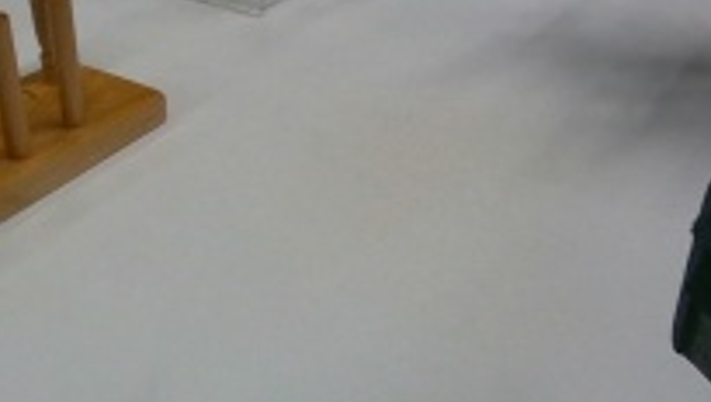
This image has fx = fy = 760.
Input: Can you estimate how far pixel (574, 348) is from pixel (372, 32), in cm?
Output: around 24.6 cm
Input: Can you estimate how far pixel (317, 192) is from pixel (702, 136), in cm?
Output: around 17.5 cm
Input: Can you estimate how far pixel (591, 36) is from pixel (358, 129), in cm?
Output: around 17.3 cm
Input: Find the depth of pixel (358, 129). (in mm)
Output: around 344 mm
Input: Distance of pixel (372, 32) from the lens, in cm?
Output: around 43.5 cm
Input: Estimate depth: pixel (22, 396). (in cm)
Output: around 20.6 cm
